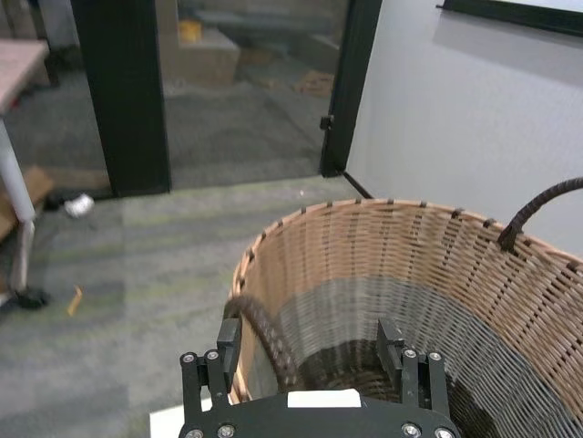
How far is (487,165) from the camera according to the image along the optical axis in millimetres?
1335

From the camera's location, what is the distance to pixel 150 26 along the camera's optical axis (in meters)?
1.45

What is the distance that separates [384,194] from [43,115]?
1653mm

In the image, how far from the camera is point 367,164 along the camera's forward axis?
80.39 inches

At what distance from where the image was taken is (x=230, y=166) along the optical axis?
79.23 inches

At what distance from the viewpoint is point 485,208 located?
1374 mm

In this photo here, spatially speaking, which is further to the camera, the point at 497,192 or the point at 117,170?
the point at 117,170

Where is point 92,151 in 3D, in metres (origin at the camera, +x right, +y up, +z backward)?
(-0.916, 0.332, -1.668)

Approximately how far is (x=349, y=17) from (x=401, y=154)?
2.357ft

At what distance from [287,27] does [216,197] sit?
914 millimetres

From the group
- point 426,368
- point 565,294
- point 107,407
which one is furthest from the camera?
point 107,407

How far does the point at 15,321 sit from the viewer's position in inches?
47.07

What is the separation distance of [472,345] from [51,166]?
1.83 meters

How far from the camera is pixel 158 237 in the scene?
162.2 centimetres

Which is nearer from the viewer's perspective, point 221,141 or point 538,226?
point 538,226

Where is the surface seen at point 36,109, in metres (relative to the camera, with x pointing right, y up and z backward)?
(-1.052, 0.473, -1.487)

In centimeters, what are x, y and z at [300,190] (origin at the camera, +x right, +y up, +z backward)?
(7.5, 19.0, -210.3)

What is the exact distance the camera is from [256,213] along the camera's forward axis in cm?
187.0

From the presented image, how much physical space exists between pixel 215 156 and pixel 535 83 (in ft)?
4.72

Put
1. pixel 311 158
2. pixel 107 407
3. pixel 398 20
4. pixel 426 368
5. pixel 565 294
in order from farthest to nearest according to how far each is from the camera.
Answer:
1. pixel 311 158
2. pixel 398 20
3. pixel 107 407
4. pixel 565 294
5. pixel 426 368

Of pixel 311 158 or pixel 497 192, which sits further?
pixel 311 158

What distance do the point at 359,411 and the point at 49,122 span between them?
6.030 feet

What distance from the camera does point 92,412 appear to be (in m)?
0.99
